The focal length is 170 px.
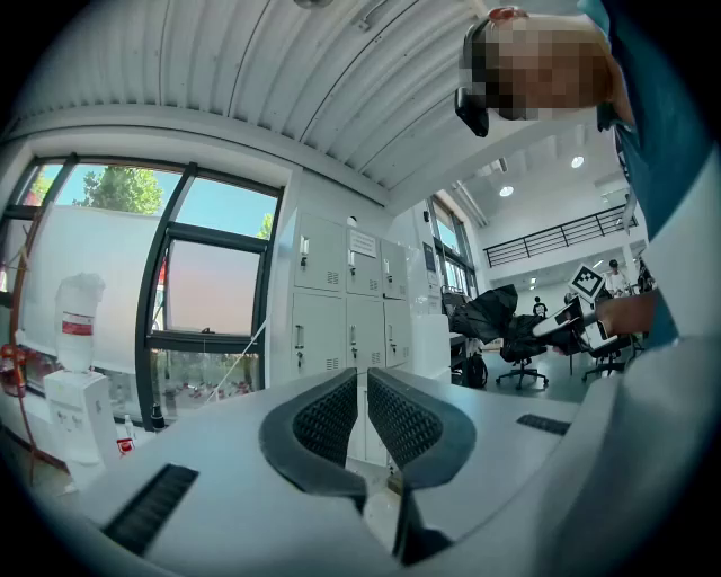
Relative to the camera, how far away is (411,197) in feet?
6.567

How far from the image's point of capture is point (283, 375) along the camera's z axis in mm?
701

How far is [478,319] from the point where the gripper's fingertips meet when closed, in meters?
0.377

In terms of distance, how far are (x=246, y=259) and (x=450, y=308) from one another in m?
2.890

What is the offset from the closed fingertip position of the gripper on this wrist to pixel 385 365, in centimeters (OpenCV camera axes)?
(16.6, 46.5, 93.9)

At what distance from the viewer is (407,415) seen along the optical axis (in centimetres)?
6.9

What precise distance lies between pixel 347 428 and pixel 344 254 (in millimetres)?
982

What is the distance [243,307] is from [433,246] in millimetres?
2995

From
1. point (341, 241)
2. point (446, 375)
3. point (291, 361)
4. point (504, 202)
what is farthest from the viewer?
point (504, 202)

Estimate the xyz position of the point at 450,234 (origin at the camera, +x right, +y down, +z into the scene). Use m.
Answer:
(2.723, -1.565, 4.630)

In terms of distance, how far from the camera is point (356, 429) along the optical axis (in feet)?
2.373

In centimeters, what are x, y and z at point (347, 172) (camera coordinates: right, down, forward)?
(-13.7, -133.4, 176.5)

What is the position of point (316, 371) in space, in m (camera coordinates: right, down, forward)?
(-0.213, 0.416, 0.773)

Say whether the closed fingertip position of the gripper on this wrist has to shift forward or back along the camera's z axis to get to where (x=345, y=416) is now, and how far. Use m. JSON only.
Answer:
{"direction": "back", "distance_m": 0.025}

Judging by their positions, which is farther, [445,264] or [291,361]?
[445,264]

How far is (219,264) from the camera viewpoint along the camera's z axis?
123.8cm

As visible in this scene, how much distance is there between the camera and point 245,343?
1182 millimetres

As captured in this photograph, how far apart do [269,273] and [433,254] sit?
2.608 metres

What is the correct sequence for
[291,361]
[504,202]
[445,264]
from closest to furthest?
[291,361], [445,264], [504,202]

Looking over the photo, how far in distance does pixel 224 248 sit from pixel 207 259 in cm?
18.1

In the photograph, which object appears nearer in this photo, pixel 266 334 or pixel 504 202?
pixel 266 334

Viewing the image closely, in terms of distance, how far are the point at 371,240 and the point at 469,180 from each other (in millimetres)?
5602

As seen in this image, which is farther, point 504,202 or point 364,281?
point 504,202

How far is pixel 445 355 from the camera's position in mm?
1455

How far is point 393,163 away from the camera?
5.818ft

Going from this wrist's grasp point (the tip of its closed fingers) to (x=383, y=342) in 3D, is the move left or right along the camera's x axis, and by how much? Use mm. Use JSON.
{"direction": "right", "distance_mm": 151}

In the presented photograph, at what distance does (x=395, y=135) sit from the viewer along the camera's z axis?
139.8cm
